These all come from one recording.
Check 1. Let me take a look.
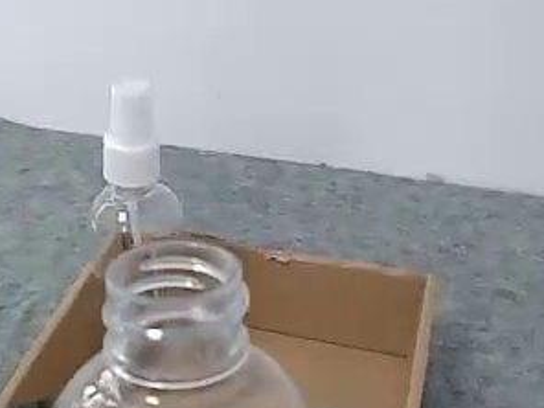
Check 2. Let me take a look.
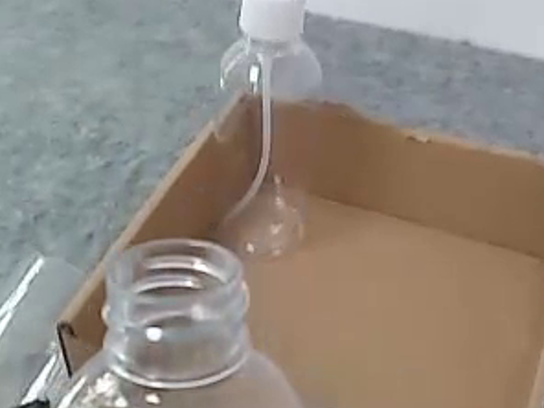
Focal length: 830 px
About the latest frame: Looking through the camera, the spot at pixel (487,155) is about 14.2 inches away.
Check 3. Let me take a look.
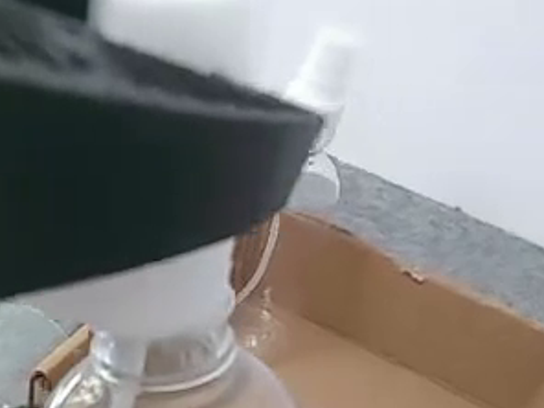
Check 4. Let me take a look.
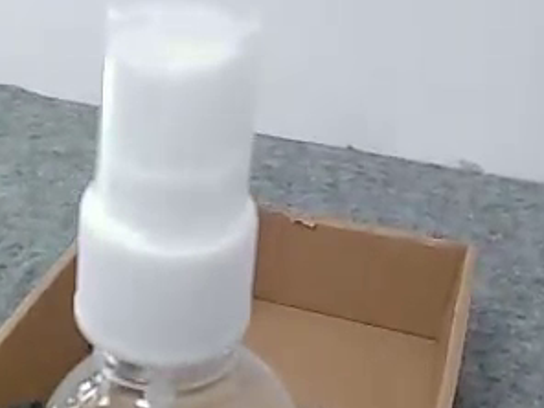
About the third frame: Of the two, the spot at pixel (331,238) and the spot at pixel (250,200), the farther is the spot at pixel (331,238).
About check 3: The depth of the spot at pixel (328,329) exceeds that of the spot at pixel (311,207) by 2.4 inches.
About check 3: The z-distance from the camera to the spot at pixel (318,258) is 15.3 inches.
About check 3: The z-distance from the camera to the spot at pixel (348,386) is 14.6 inches.
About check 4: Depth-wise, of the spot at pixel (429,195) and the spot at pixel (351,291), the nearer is the spot at pixel (351,291).
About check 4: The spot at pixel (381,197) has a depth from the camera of 18.7 inches.
